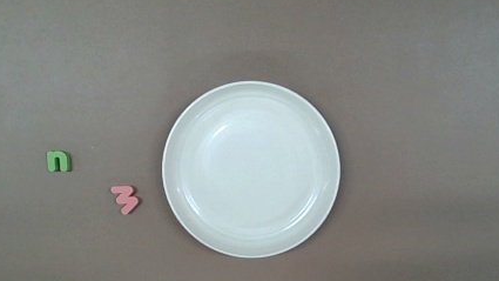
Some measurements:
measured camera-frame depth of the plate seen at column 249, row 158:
52.4 centimetres.
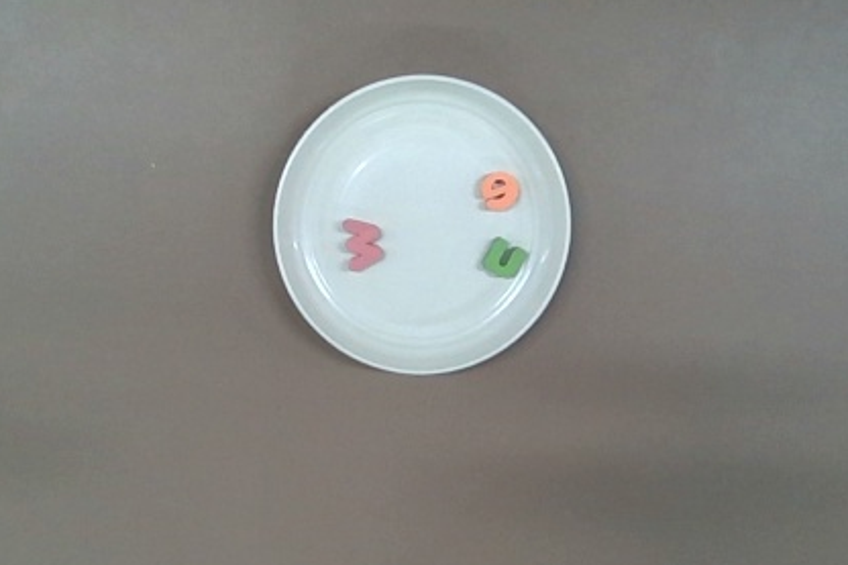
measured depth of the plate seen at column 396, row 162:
53.6 centimetres.
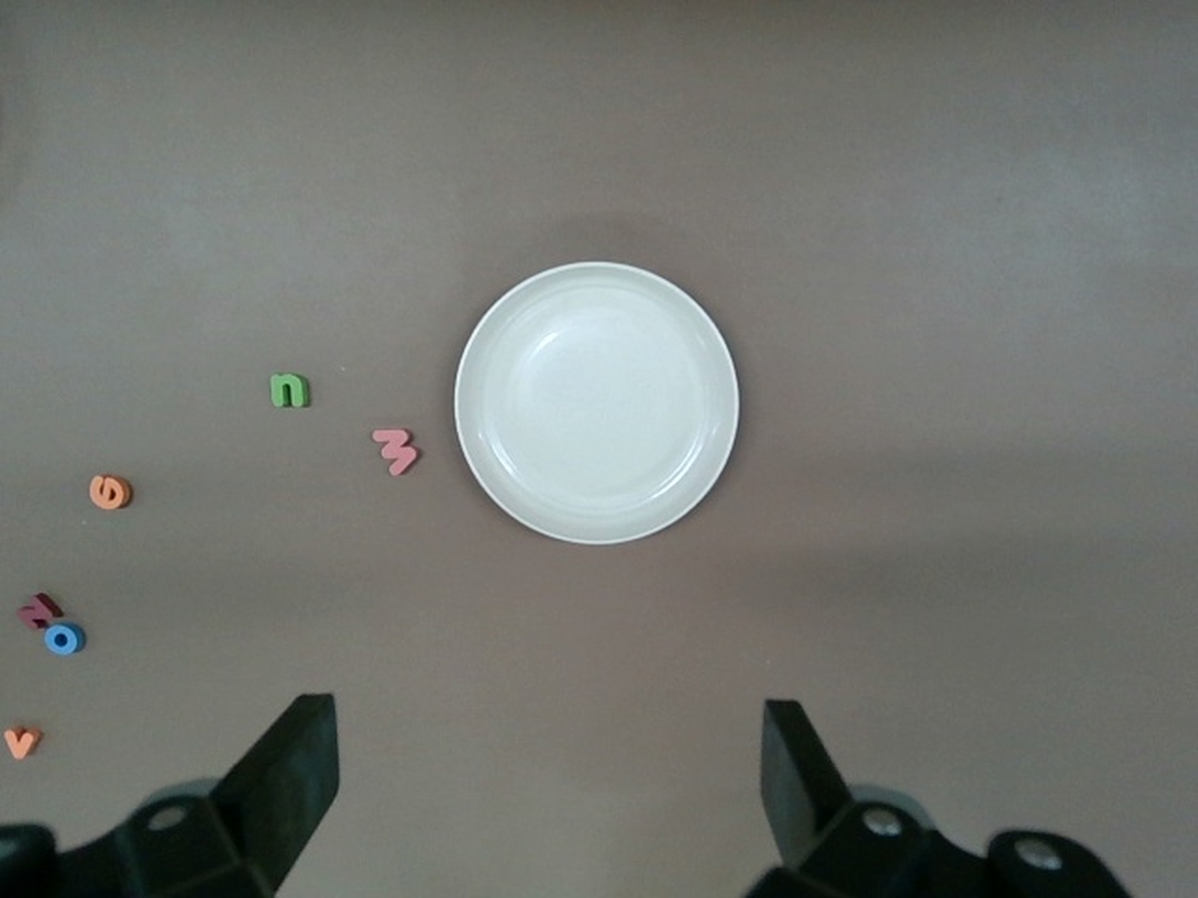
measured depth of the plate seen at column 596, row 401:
52.5 centimetres.
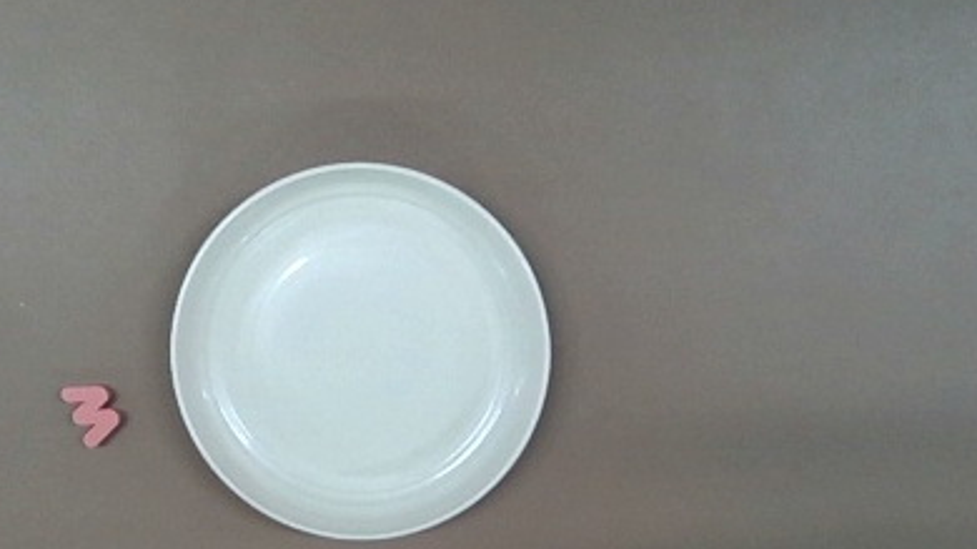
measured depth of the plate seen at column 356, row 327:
52.4 centimetres.
